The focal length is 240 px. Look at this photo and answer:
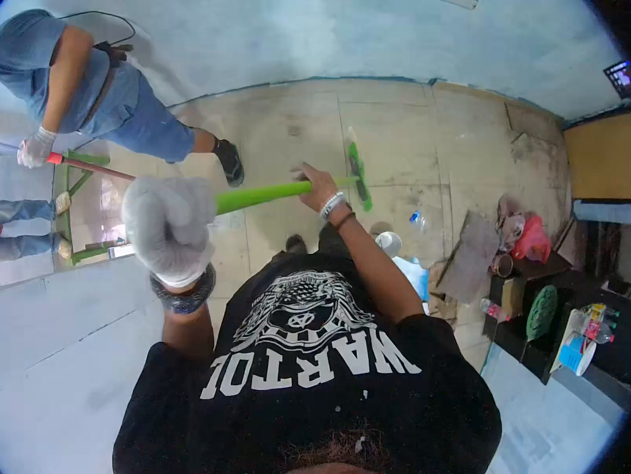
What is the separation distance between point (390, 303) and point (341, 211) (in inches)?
7.80

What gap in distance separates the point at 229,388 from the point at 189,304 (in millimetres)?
102

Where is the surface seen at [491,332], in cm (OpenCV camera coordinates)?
(129.7, 67.8, 132.3)

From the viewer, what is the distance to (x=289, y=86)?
1.248 metres

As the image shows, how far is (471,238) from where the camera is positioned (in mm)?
1341

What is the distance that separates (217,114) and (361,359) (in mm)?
1483

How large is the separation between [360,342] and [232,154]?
1278 mm

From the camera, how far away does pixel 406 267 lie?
1.334 m

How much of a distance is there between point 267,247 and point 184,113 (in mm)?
991

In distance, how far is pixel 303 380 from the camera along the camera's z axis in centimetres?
19.7

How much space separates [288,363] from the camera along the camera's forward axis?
0.217m

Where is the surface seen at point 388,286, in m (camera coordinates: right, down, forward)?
(0.122, 0.082, 0.386)

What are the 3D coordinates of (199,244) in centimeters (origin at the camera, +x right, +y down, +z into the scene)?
(-9.9, 0.6, 19.2)

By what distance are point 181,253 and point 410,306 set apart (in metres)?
0.322

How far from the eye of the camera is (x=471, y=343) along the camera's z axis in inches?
54.30

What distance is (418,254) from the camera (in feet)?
4.505

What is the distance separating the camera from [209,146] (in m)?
1.054

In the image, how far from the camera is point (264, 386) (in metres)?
0.187
